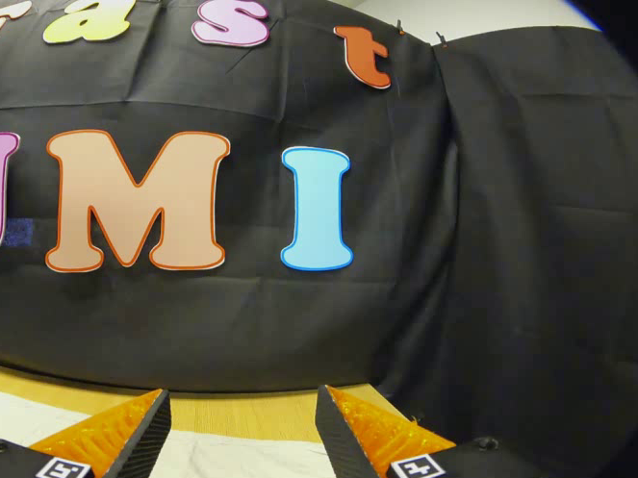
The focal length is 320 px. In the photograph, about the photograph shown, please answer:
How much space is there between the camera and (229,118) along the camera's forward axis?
1.750 feet

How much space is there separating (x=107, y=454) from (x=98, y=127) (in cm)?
58.0

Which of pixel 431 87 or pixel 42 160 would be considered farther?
pixel 431 87

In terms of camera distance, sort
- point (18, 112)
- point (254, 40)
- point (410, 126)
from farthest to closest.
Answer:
1. point (410, 126)
2. point (254, 40)
3. point (18, 112)

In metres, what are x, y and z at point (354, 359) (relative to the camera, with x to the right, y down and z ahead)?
(0.098, 0.318, 0.682)

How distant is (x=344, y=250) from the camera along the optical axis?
0.646 metres

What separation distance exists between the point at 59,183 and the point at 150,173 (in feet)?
0.579

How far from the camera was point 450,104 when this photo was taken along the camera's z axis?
83.7cm

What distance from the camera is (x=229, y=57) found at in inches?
21.22

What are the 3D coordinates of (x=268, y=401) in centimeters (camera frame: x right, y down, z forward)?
(-9.0, 39.8, 57.5)

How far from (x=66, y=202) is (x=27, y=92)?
307mm

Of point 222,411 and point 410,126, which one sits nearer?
point 222,411

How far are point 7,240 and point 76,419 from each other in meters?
0.413

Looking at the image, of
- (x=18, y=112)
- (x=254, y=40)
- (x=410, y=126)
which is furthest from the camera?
(x=410, y=126)

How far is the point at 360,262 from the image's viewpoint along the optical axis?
0.663 meters

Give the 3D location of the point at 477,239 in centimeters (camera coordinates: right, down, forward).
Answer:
(43.0, -0.6, 74.8)

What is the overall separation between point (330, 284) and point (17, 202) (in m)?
0.651

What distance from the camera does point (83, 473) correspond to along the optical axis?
0.134ft

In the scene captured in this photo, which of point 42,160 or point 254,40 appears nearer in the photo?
point 42,160

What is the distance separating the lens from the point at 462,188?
0.805m

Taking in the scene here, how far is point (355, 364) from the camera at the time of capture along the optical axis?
0.687 metres

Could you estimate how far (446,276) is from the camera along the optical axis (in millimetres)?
805

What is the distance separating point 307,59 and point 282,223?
0.463m
